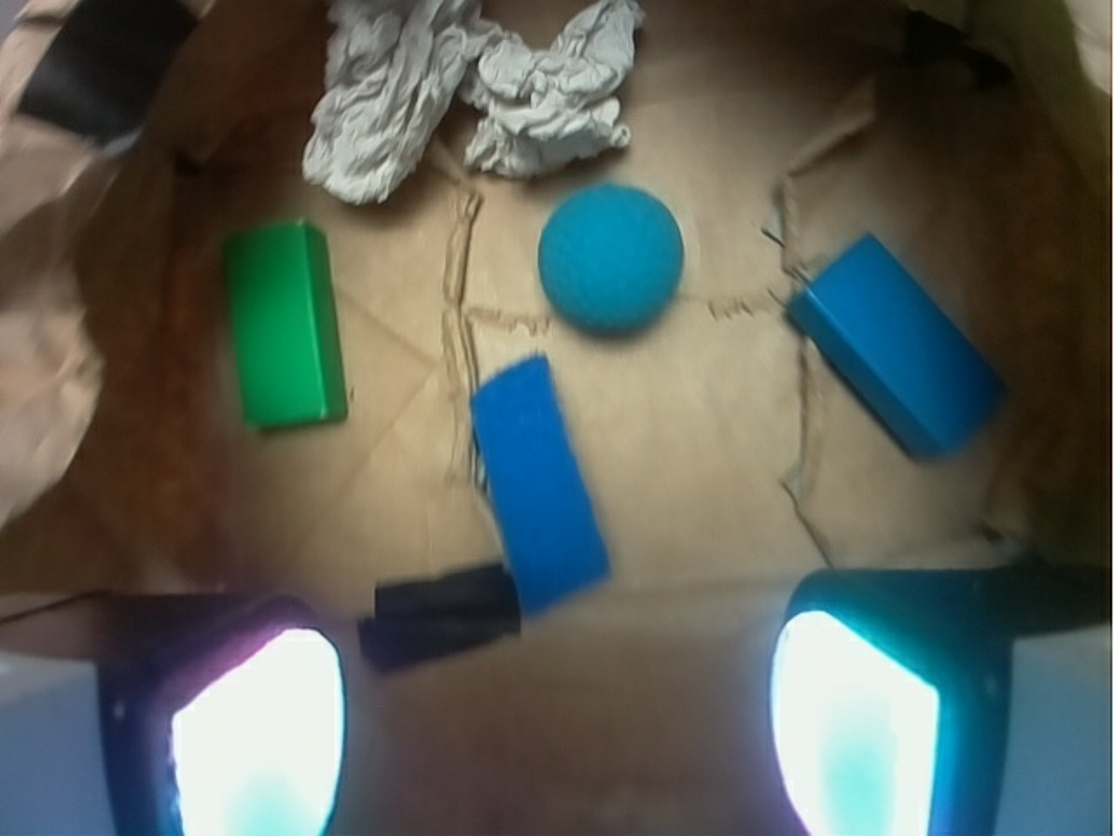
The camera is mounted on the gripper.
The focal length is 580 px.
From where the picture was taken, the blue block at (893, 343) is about 6 inches away.
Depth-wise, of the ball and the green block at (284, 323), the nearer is the ball.
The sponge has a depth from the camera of 6 inches.
